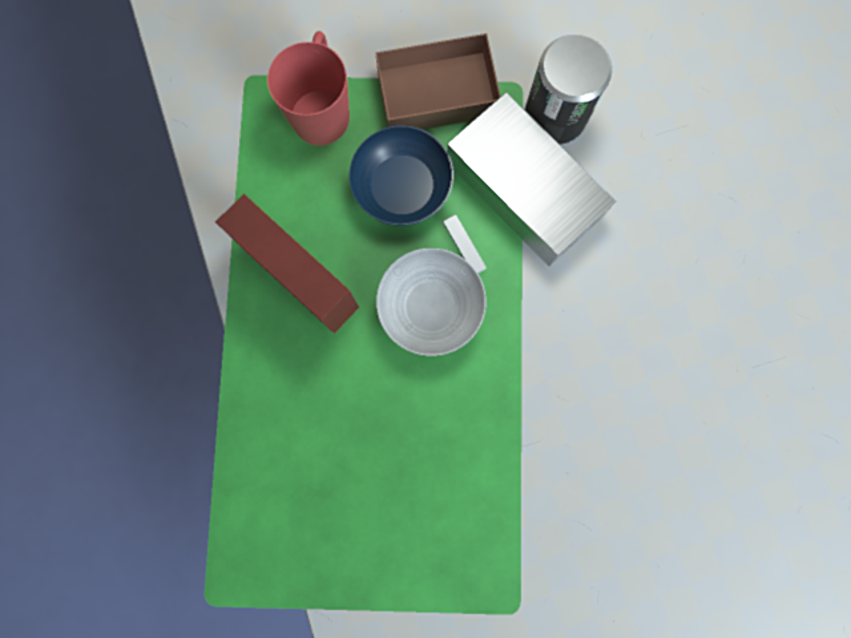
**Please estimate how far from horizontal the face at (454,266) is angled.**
49 degrees

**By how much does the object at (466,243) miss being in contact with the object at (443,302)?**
1.9 cm

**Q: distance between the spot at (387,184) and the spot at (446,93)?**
13.2 cm

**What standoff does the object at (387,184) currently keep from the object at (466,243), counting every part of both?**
1.7 cm

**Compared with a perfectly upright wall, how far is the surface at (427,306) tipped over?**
90 degrees

